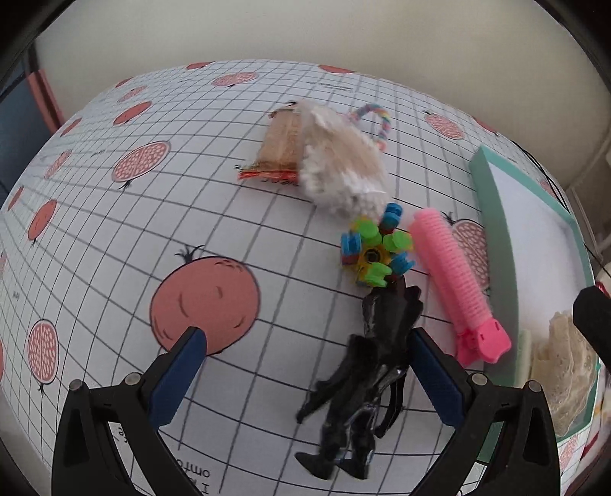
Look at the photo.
Seen from the camera, the surface at <363, 421> lies at a depth of 0.083 m.
The surface at <466, 97> appears at a camera distance of 0.299 m.
The additional distance from the camera to the surface at <337, 71>, beyond the surface at <293, 411>, is 0.197 m.
The depth of the surface at <459, 202> is 0.179 m.
The surface at <295, 117> has a depth from the camera of 0.174 m.
The surface at <351, 398> is at a depth of 0.085 m.
